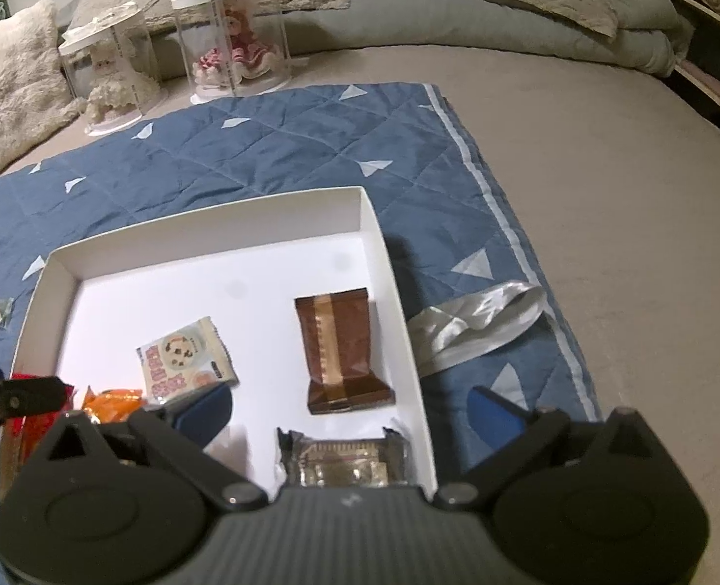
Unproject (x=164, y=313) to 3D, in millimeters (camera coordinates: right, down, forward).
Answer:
(-172, 18, 286)

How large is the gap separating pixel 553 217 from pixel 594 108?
0.44m

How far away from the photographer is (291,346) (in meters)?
0.27

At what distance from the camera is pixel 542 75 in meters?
0.64

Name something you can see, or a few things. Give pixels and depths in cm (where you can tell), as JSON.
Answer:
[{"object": "white cookie packet", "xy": [184, 358], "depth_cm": 24.8}, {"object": "fluffy cushion", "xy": [3, 97]}, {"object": "white shallow box", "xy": [214, 213], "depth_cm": 29.3}, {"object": "white ribbon", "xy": [479, 319], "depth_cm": 25.9}, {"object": "brown packet", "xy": [341, 346], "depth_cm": 25.1}, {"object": "clear-wrapped wafer bar", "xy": [346, 461]}]

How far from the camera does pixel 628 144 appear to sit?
1.609 feet

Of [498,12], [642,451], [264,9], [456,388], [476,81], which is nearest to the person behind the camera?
[642,451]

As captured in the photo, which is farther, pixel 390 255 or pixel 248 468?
pixel 390 255

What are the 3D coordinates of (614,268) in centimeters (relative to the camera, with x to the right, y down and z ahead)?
(27.8, -2.8, 32.7)

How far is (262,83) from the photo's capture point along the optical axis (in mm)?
559

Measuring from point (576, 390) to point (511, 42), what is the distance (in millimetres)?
878

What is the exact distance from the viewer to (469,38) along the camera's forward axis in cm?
69.7

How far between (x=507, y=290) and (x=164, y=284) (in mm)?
298

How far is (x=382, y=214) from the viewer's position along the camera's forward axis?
0.35 metres

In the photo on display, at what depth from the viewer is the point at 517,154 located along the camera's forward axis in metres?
0.43

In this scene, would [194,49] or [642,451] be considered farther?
[194,49]

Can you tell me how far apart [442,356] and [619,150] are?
0.53 metres

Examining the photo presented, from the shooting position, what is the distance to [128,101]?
0.54m
